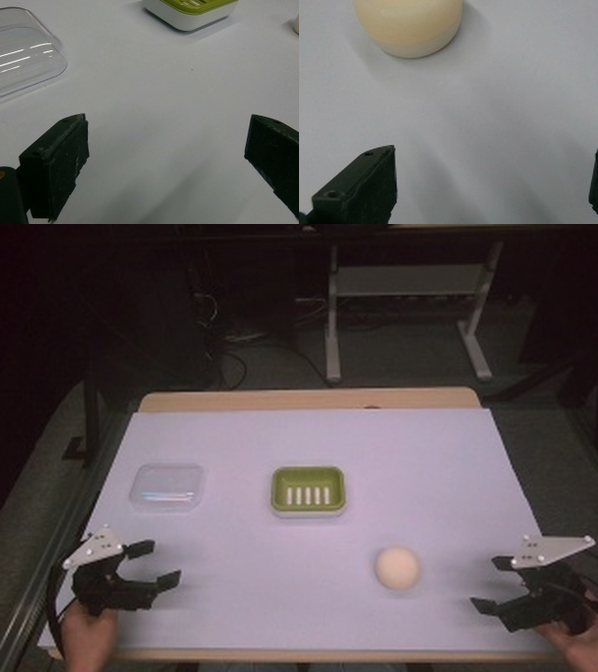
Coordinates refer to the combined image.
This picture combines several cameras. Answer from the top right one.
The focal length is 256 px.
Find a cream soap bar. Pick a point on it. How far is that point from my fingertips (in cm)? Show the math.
Where the fingertips would meet: at (488, 159), depth ≈ 11.2 cm
Cream soap bar: at (409, 23), depth ≈ 14.0 cm
Ahead = object depth − fingertip depth = 14.0 − 11.2 = 2.8 cm
Right of the fingertips ≈ -4.1 cm
Down from the fingertips ≈ -7.3 cm
Total distance = √(ahead² + right² + down²) = √(2.8² + (-4.1)² + (-7.3)²) = 8.8 cm
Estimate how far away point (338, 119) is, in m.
0.151
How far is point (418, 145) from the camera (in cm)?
14.2
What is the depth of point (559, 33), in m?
0.168
